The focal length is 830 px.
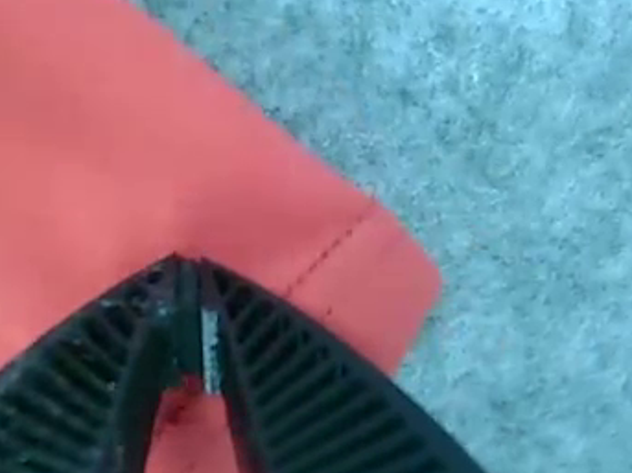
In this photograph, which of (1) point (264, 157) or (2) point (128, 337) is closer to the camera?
(2) point (128, 337)

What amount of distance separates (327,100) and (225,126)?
0.062 feet

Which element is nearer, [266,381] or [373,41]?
[266,381]

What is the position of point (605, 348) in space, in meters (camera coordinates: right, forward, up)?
(0.053, 0.163, -0.021)

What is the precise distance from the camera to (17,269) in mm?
138

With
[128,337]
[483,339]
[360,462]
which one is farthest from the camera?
[483,339]

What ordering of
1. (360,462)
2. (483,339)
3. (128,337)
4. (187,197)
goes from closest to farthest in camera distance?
(360,462), (128,337), (187,197), (483,339)

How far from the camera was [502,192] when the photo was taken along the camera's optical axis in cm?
15.0

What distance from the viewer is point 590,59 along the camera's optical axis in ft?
0.470

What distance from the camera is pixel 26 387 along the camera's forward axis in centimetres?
9.8

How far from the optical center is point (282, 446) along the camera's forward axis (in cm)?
9.5

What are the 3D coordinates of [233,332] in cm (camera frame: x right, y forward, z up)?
(-1.1, 11.5, -1.3)

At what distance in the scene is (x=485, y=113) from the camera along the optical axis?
14.5 centimetres

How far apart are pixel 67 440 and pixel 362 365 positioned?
3.7 centimetres

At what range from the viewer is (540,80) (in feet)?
0.471

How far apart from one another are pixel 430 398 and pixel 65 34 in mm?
94

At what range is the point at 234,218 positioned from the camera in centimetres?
13.7

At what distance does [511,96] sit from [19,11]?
0.269ft

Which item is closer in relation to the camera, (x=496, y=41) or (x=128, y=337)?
(x=128, y=337)

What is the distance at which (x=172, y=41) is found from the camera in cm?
13.2

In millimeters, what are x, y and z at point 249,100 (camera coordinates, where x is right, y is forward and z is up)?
(-11, 138, 23)

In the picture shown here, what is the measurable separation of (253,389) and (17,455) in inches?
1.13

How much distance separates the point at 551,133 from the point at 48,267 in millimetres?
89
